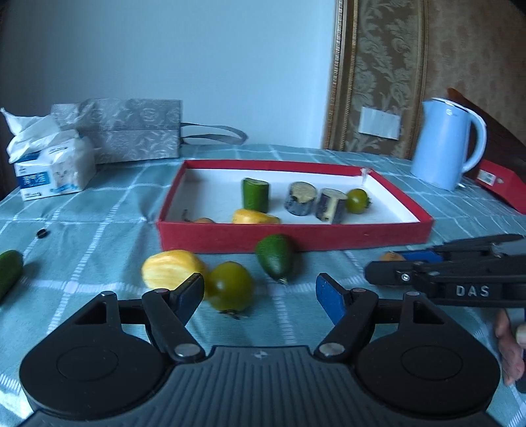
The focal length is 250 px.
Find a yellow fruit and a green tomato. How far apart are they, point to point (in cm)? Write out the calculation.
Yellow fruit: at (168, 269), depth ≈ 16.1 cm
Green tomato: at (229, 283), depth ≈ 15.8 cm
Offset across the image ≈ 4.4 cm
Depth offset = 16.1 − 15.8 = 0.3 cm
Straight-line distance = √(offset across the image² + depth offset²) = √(4.4² + 0.3²) = 4.4 cm
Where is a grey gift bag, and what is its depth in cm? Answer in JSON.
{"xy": [125, 129], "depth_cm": 40.3}
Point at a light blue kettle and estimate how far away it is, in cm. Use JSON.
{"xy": [439, 159], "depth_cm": 49.6}
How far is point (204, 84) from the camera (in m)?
0.654
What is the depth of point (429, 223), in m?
0.250
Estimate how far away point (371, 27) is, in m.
0.554
